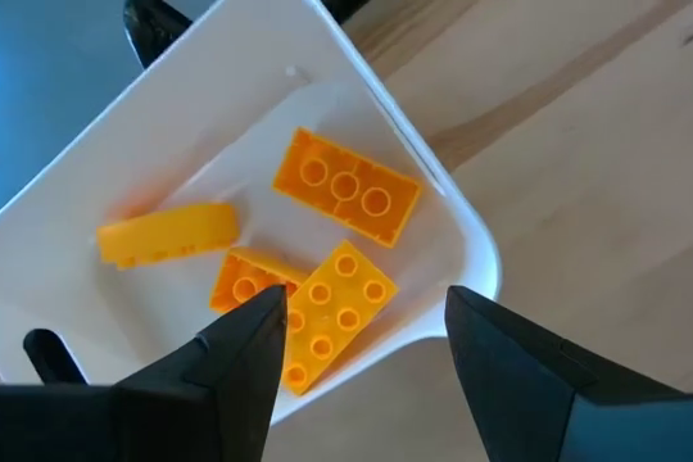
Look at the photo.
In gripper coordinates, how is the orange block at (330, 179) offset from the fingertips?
1.3 cm to the left, then 1.4 cm up, then 9.3 cm forward.

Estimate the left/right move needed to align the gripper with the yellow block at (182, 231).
8.6 cm to the left.

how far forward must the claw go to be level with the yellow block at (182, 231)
9.6 cm.

